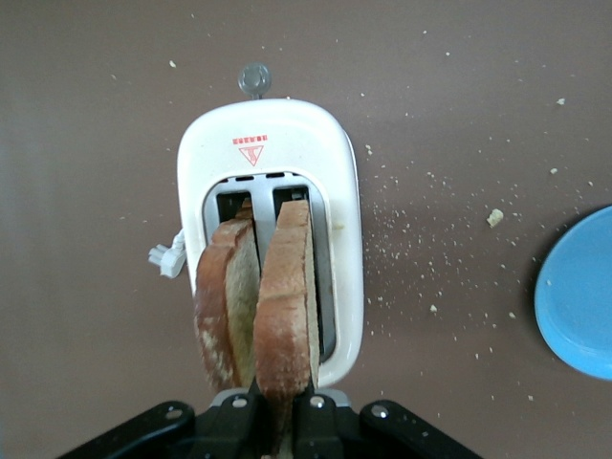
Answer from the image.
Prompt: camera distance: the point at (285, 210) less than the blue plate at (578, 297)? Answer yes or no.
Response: yes

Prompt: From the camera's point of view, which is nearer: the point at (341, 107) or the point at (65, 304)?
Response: the point at (341, 107)

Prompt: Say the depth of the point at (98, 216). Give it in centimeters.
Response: 44.7cm

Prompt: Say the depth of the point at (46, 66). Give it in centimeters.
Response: 41.6cm

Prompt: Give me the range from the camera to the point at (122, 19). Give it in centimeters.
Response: 39.8cm

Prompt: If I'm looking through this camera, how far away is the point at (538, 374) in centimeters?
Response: 43.2cm

